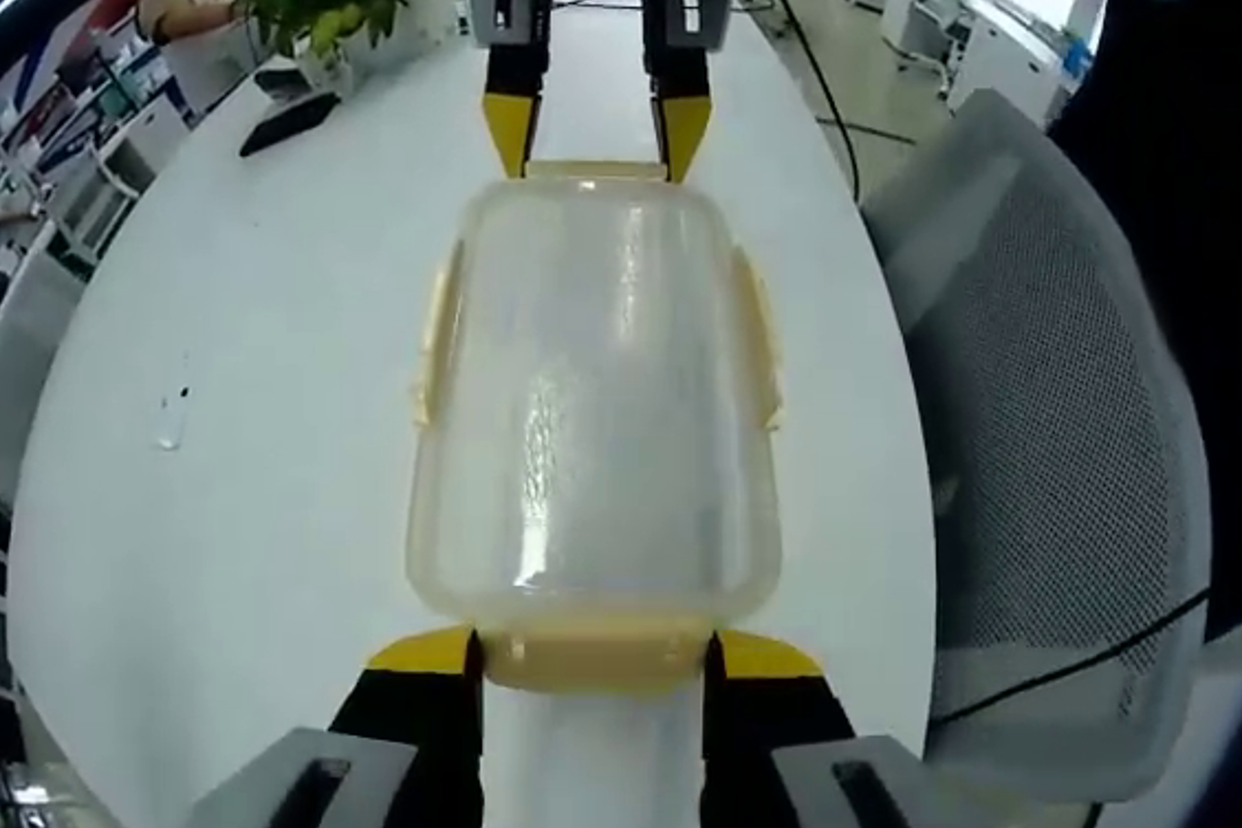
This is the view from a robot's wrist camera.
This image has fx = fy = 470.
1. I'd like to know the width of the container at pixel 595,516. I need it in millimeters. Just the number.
115
